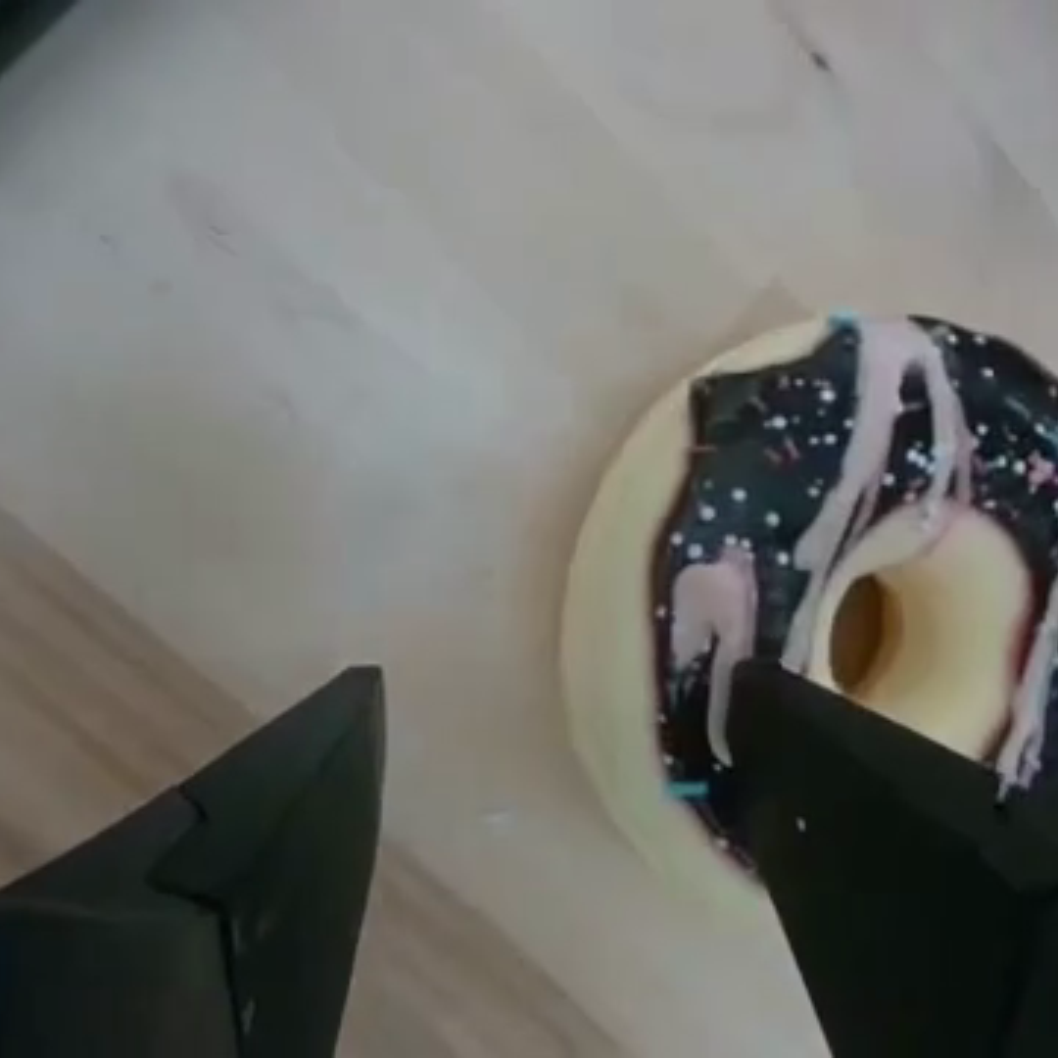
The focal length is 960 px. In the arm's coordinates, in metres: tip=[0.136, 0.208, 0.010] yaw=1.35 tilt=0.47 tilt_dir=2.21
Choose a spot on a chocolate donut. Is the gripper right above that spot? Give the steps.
Chocolate donut: at (771, 504)
Going straight down, the gripper lands at: (492, 671)
Error right in the picture: about 0.024 m
Error up in the picture: about 0.023 m
Picture right, in the arm's axes = (cos(yaw), sin(yaw)) = (cos(1.35), sin(1.35)) = (0.219, 0.976)
Picture up, in the arm's axes = (-sin(yaw), cos(yaw)) = (-0.976, 0.219)
Move = error right * picture right + error up * picture up = 0.024 * (0.219, 0.976) + 0.023 * (-0.976, 0.219) = (-0.017, 0.028) m
Target = tip + move = (0.136, 0.208) + (-0.017, 0.028) = (0.119, 0.236) m
Distance to move = sqrt((-0.017)^2 + 0.028^2) = 0.033 m
Lined up (within 0.02 m)? 0.033 >= 0.02, so no
